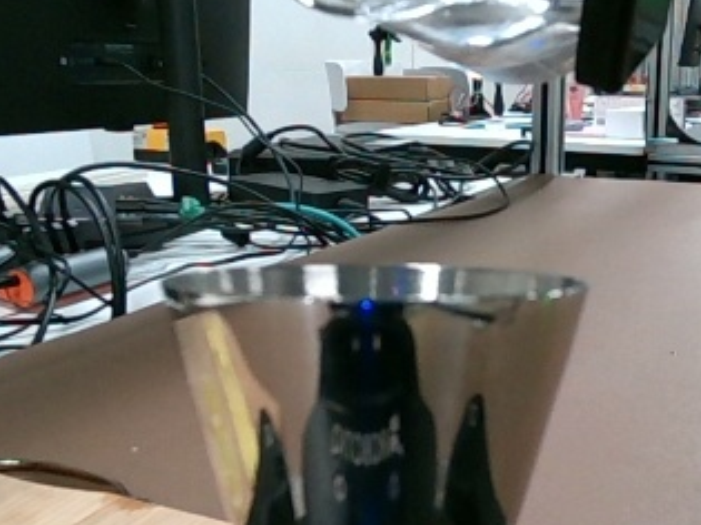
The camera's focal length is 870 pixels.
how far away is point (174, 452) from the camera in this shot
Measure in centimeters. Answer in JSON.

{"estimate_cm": 40.8}

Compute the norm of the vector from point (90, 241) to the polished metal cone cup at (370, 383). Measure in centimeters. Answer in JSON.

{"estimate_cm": 71.2}

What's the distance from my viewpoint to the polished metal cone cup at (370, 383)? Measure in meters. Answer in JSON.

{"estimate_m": 0.074}

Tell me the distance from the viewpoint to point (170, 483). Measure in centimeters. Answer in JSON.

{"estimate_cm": 37.8}

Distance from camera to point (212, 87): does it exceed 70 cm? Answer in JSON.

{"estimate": true}

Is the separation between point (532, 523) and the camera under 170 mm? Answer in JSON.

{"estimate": false}

